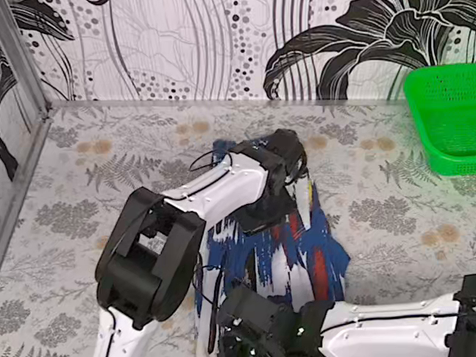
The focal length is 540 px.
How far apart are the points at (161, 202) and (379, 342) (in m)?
0.28
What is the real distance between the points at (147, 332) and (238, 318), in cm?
12.0
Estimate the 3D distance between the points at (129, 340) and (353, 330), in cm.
25.1
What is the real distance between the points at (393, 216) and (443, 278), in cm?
14.8
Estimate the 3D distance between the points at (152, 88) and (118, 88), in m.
0.08
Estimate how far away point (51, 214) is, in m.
1.05
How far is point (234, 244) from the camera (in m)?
0.98
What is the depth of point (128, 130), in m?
1.19
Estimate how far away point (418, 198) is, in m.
1.07
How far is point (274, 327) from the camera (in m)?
0.68
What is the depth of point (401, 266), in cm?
97.4
